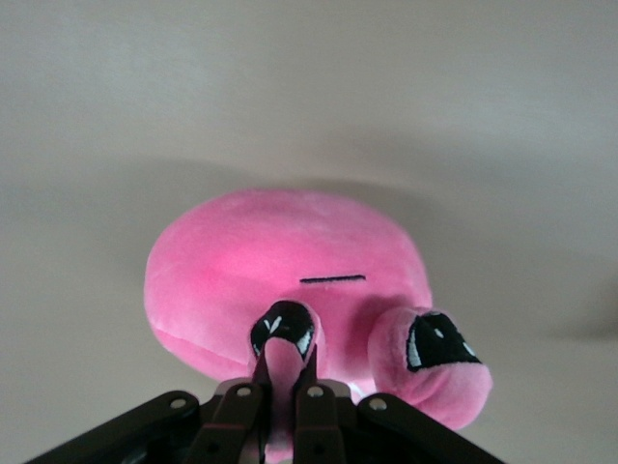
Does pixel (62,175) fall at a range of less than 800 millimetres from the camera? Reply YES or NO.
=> YES
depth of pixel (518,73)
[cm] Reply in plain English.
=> Relative to the camera, pixel (518,73) sits at a depth of 38.4 centimetres.
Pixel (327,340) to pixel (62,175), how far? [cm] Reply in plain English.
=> The distance separating pixel (327,340) and pixel (62,175) is roughly 35.5 centimetres.
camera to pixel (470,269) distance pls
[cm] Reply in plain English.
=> From the viewpoint of this photo, pixel (470,269) is 45.7 centimetres away.
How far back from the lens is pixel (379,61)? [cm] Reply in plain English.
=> The estimated depth of pixel (379,61) from the camera is 37.2 centimetres.
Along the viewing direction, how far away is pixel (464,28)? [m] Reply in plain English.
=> The estimated depth of pixel (464,28) from the camera is 0.367 metres.
